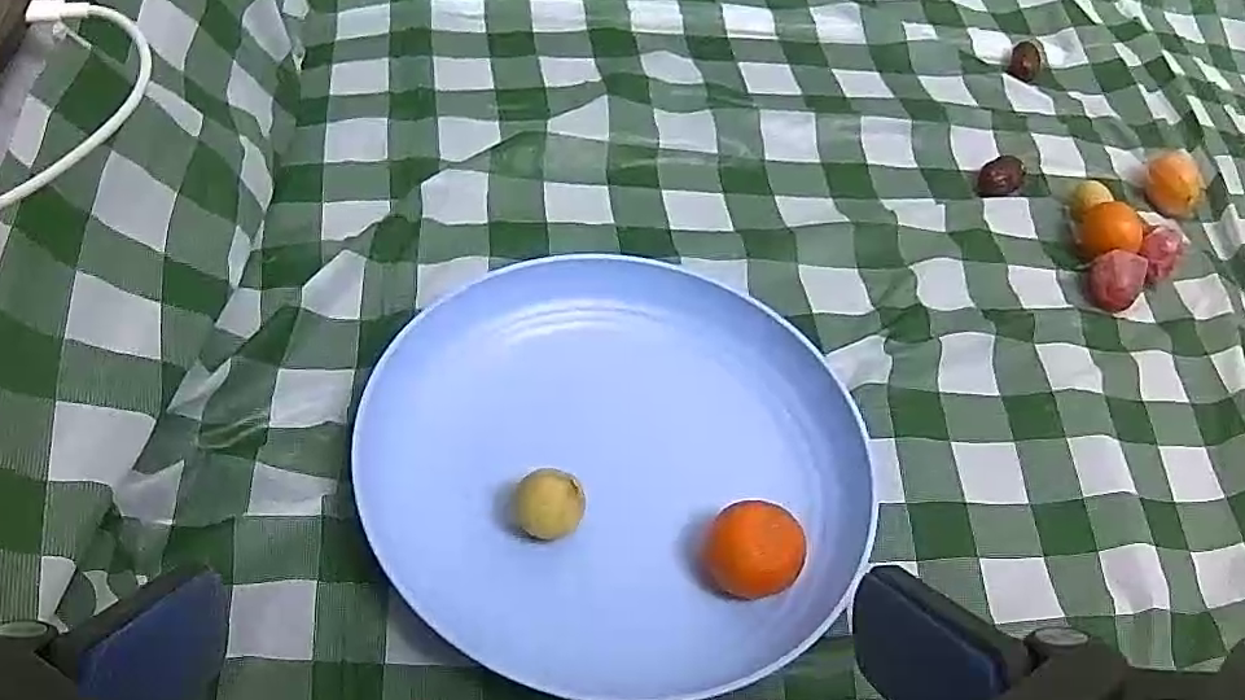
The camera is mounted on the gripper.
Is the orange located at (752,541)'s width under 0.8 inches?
no
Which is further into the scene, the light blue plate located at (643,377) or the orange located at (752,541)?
light blue plate
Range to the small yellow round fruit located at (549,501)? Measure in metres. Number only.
0.339
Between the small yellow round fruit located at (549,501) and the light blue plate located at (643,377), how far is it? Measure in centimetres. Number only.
8.3
